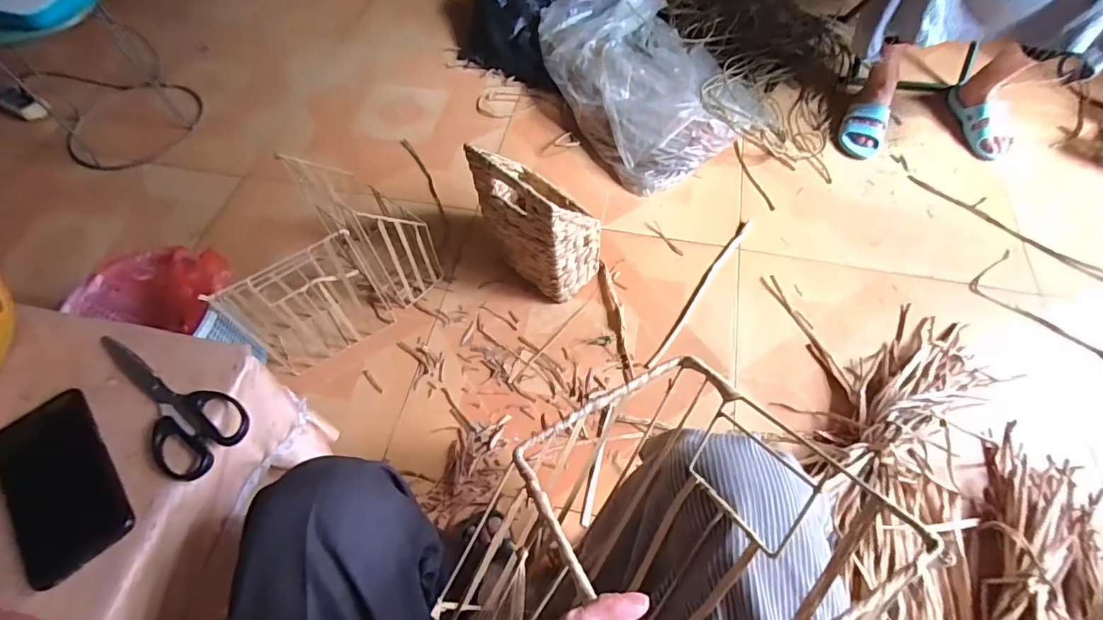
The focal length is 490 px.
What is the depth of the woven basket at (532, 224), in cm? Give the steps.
Opposite edges: (463, 146), (600, 250)
Physical span across the line of sight ≈ 32.6 cm
Span in the image = sqrt((600 - 463)^2 + (250 - 146)^2) = 172 px
Depth = focal length * physical span / span in the image = 490 * 32.6 / 172 = 92.9 cm
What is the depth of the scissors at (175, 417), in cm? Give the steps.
Opposite edges: (101, 344), (249, 417)
Physical span across the line of sight ≈ 15.3 cm
Span in the image = sqrt((249 - 101)^2 + (417 - 344)^2) = 165 px
Depth = focal length * physical span / span in the image = 490 * 15.3 / 165 = 45.4 cm
